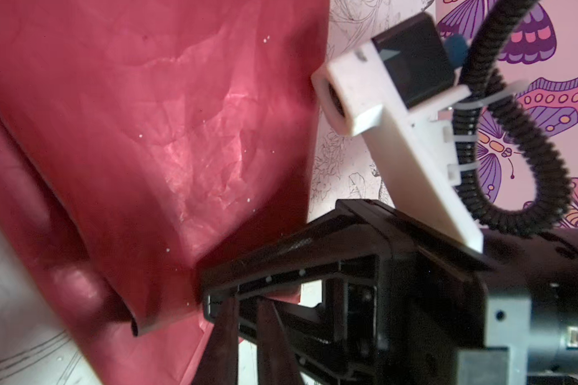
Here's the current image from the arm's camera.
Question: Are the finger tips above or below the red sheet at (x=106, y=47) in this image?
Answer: Below.

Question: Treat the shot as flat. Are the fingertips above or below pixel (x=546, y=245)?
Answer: Below.

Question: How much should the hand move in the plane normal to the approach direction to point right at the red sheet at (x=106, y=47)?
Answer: Left 4.3 cm and up 7.6 cm.

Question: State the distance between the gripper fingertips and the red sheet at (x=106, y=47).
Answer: 9.3 cm.

